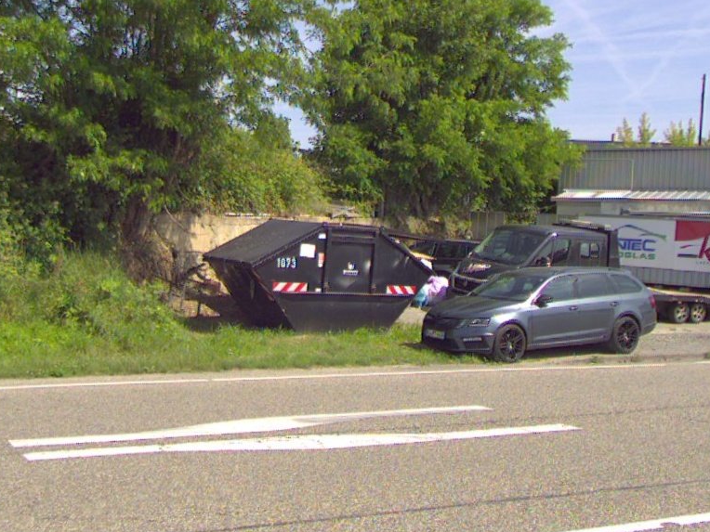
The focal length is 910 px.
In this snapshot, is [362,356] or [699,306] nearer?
[362,356]

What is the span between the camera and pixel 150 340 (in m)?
14.1

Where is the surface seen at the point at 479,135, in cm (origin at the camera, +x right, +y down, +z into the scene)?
(404, -423, 3174)

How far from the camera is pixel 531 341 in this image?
1722 centimetres

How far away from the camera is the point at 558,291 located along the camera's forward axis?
1667 centimetres

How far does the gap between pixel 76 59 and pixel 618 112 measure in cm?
5300

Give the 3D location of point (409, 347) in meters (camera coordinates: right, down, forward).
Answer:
(0.85, 1.30, 15.31)

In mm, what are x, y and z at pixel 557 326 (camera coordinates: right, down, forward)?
(3399, 997, 16418)

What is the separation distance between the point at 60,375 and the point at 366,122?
64.3 feet

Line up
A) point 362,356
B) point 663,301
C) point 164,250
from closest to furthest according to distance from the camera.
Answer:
point 362,356
point 164,250
point 663,301

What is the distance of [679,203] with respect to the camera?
32.5m

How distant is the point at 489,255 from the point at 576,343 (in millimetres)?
4300

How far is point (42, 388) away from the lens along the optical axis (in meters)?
9.87

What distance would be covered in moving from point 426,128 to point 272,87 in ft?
41.4

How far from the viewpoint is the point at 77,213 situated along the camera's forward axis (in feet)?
54.0

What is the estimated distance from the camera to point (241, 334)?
15.2 metres

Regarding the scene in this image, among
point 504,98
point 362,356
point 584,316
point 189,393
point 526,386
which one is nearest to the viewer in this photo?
point 189,393

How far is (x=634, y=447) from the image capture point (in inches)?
318

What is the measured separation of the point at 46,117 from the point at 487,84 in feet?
74.2

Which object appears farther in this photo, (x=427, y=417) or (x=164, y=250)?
(x=164, y=250)

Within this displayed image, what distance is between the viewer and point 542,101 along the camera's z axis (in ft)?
117

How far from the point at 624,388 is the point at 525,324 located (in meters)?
4.37

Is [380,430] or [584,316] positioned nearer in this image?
[380,430]
